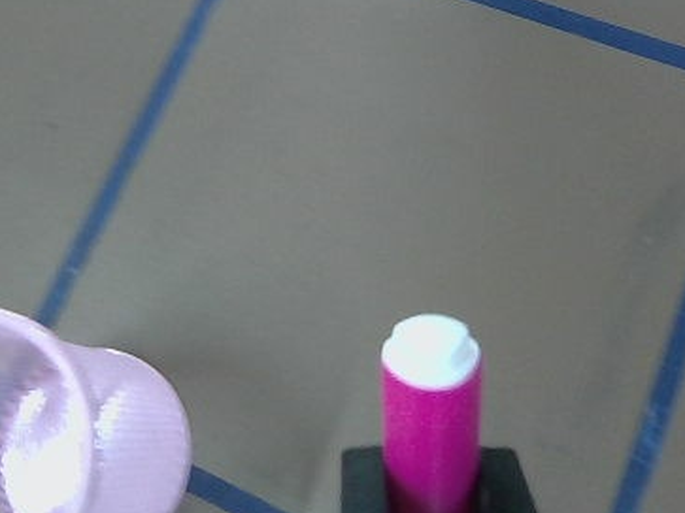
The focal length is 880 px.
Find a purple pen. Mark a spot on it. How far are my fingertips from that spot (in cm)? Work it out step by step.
Where the fingertips would meet: at (428, 504), depth ~ 16.0 cm
Purple pen: at (429, 357), depth ~ 13.7 cm
Ahead = object depth - fingertip depth = 13.7 - 16.0 = -2.3 cm
Right of the fingertips ~ -0.2 cm
Down from the fingertips ~ -3.1 cm
Straight-line distance = sqrt(ahead**2 + right**2 + down**2) = sqrt((-2.3)**2 + (-0.2)**2 + (-3.1)**2) = 3.9 cm
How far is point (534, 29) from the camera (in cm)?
38.3
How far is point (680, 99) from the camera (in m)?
0.37
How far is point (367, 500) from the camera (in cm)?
13.7
